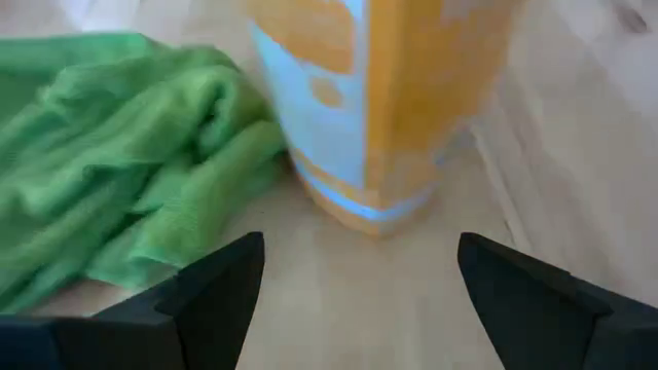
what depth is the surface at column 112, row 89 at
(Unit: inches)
7.4
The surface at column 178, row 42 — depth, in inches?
10.3
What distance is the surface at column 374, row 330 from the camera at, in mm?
144
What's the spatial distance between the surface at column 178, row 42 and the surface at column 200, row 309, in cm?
25.9
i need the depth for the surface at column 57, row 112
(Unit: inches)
7.0
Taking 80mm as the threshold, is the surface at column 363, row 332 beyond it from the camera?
yes
